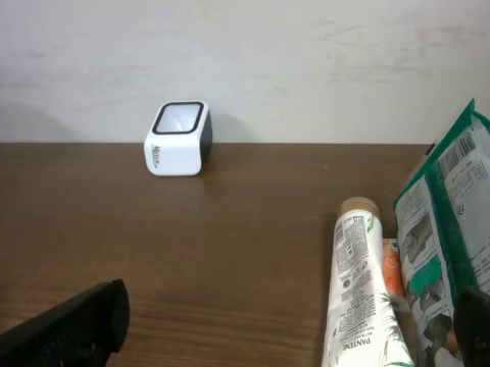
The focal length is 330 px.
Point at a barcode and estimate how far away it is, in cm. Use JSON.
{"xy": [463, 146], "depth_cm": 27.1}
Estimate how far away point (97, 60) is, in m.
0.601
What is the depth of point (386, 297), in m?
0.244
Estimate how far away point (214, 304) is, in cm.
30.7
